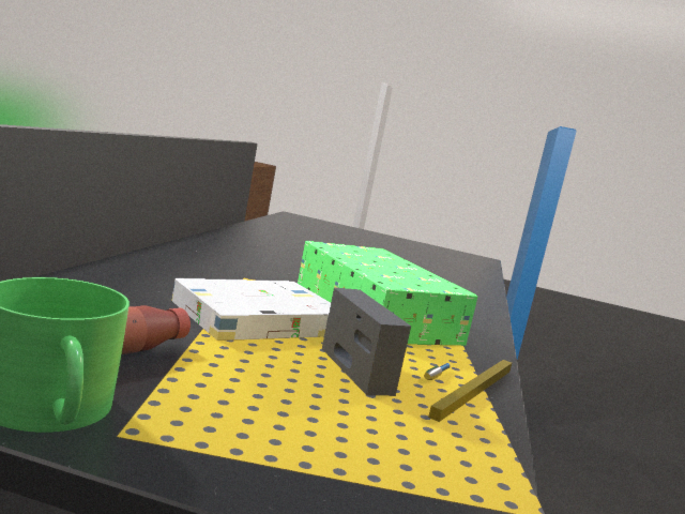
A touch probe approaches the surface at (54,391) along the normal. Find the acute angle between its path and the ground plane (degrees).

2°.

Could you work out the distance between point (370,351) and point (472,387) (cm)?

12 centimetres.

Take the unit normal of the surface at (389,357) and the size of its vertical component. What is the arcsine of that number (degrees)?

0°.

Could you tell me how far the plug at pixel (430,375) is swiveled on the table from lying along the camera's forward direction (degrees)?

30°.

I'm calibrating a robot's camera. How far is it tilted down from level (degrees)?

11°.

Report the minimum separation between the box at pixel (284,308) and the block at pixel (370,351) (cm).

3 centimetres.

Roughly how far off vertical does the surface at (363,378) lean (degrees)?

0°.

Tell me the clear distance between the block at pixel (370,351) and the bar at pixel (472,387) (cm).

4 centimetres.

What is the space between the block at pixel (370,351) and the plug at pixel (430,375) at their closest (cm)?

5 centimetres.

